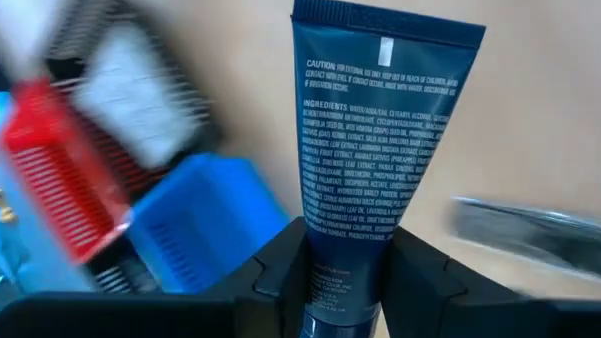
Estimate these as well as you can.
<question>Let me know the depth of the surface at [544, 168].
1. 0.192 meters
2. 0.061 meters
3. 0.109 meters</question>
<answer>1</answer>
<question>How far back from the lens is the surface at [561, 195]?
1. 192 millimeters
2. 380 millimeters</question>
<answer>1</answer>
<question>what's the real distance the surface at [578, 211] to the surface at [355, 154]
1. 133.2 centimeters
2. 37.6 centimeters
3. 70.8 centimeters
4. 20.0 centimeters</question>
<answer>4</answer>
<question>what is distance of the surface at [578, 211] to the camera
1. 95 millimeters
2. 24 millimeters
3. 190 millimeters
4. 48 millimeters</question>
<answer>3</answer>
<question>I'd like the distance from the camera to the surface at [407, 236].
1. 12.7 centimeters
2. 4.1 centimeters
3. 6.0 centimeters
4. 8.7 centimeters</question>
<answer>4</answer>
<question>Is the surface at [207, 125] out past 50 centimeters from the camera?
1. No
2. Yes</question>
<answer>1</answer>
